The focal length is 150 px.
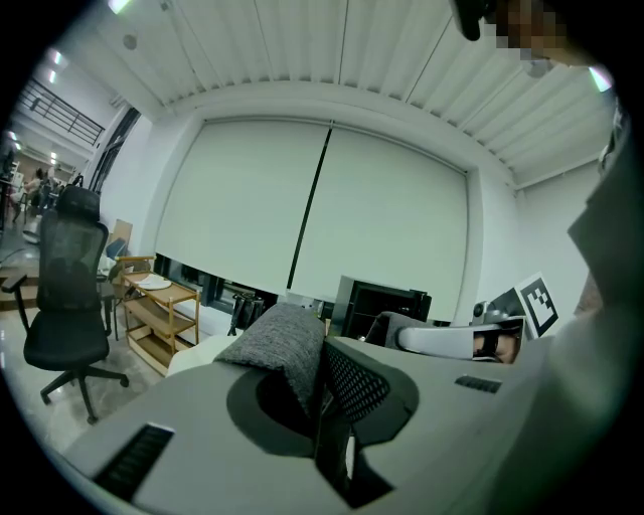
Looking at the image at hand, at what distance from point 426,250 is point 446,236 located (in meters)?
0.312

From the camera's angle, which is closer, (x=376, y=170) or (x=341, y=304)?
(x=341, y=304)

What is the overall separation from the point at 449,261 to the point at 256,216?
190.1 cm

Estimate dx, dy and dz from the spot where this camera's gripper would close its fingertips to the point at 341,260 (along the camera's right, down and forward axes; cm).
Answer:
(15.0, -3.7, 114.0)

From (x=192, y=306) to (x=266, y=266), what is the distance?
87.4 cm

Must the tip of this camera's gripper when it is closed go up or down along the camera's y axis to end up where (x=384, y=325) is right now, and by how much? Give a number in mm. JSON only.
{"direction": "down", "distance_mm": 30}

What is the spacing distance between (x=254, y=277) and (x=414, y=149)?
81.97 inches

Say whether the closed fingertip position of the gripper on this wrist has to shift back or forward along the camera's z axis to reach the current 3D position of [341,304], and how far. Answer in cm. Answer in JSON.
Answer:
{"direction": "forward", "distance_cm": 69.3}

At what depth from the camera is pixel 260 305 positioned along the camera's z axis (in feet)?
3.756

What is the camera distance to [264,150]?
1287mm

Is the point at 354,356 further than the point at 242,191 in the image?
No

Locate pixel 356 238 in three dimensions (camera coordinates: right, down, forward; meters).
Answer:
(0.289, -0.163, 1.260)

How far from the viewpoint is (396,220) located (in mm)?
1276

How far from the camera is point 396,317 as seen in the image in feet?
0.503

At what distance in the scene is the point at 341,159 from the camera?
129.4 cm

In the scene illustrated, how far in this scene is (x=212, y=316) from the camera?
1153 millimetres

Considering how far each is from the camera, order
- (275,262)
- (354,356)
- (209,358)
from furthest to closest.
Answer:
(275,262)
(209,358)
(354,356)

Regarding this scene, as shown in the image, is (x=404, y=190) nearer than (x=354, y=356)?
No

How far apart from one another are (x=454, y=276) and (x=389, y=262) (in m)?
0.777

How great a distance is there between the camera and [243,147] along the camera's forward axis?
4.225ft

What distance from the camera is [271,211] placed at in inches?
49.47

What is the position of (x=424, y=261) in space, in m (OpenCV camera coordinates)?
(0.947, 0.028, 1.265)

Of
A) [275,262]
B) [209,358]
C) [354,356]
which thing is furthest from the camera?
[275,262]

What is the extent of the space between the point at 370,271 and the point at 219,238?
1.383 meters

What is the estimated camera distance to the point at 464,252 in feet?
4.198

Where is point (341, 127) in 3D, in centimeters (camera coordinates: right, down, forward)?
(19.9, -137.0, 129.3)

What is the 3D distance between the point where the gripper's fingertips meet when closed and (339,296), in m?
0.832
